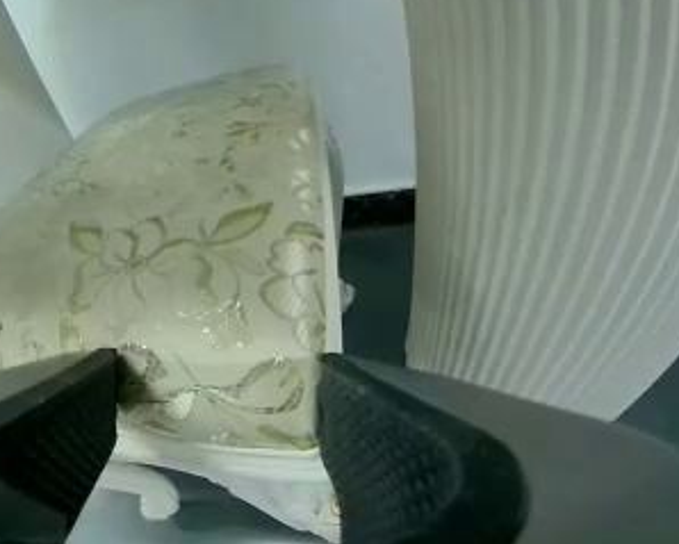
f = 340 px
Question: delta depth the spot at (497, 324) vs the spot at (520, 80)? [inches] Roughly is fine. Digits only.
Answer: 4

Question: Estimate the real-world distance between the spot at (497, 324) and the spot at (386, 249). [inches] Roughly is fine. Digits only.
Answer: 18

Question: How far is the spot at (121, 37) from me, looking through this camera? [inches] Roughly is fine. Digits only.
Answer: 16

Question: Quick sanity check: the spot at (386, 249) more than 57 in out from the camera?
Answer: Nope

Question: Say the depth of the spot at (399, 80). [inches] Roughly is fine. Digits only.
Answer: 20

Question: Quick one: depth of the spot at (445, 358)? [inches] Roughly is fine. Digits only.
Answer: 13

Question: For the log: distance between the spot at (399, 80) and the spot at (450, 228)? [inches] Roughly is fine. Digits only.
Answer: 15

